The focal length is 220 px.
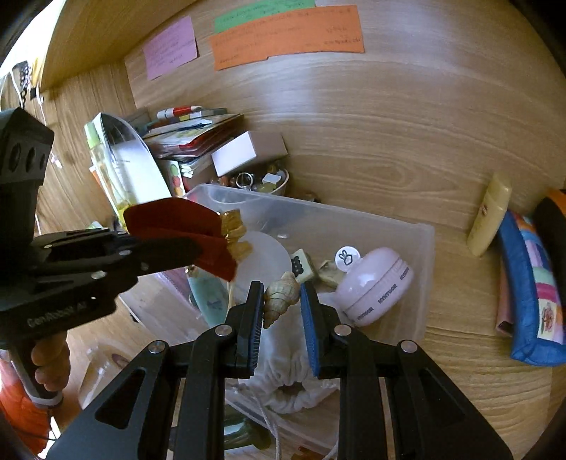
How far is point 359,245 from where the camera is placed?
0.601 ft

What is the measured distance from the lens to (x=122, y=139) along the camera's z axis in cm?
24.6

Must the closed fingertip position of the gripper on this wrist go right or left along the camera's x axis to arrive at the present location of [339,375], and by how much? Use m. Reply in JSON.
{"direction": "right", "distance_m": 0.020}

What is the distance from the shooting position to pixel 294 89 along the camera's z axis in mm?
228

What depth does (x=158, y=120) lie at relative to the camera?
0.297 m

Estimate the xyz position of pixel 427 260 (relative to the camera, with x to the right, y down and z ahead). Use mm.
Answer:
(96, 16, 118)

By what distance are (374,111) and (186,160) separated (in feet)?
0.778

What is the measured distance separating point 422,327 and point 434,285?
129 mm

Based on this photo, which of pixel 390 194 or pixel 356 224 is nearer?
pixel 356 224

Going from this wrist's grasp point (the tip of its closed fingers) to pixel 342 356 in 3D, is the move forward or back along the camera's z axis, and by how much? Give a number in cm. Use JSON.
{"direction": "back", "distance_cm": 6.1}

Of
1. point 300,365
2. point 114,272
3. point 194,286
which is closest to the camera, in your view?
point 114,272

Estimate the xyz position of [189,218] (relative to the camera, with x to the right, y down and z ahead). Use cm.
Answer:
(-6.1, -1.1, 13.8)

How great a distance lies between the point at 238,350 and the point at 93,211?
0.465 meters

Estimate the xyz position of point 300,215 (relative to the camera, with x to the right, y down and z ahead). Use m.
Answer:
(0.019, -0.018, 0.198)

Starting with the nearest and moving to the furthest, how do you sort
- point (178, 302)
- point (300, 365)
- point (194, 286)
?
point (300, 365) → point (194, 286) → point (178, 302)

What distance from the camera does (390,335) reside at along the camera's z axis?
155 millimetres

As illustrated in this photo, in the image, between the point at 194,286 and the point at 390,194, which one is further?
the point at 390,194

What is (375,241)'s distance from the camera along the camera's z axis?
0.171 meters

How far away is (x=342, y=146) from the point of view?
0.250 metres

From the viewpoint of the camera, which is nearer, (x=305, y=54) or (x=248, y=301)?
(x=248, y=301)

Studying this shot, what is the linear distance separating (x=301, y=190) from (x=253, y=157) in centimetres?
10.6

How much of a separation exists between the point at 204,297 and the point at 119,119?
22.3 cm

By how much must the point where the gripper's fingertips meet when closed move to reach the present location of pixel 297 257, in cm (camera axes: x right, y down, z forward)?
(1.6, -1.6, 7.6)

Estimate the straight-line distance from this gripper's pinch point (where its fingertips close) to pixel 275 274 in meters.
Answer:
0.054

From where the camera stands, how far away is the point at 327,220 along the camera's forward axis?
7.29 inches

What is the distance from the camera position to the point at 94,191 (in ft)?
1.065

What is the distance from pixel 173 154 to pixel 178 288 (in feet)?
0.572
